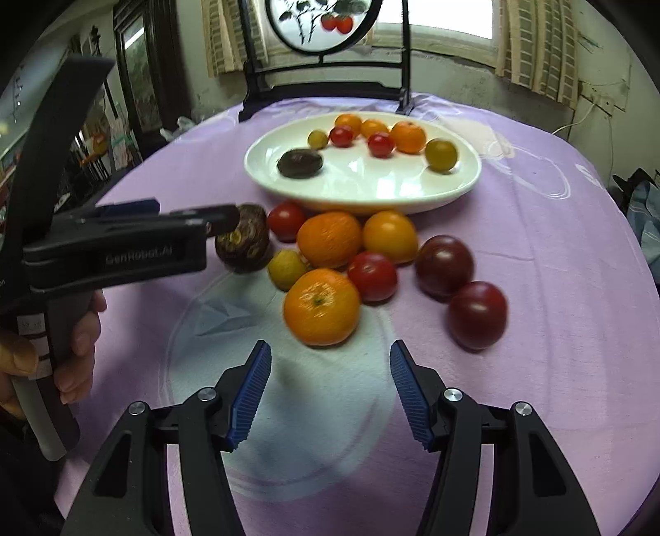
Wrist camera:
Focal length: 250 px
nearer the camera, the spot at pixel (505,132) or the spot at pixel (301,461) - the spot at pixel (301,461)
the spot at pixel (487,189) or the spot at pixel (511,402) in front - the spot at pixel (511,402)
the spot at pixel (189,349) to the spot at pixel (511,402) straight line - 0.21 m
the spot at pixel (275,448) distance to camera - 0.11 m
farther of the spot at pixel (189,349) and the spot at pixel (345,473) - the spot at pixel (189,349)
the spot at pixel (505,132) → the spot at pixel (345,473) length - 0.54 m
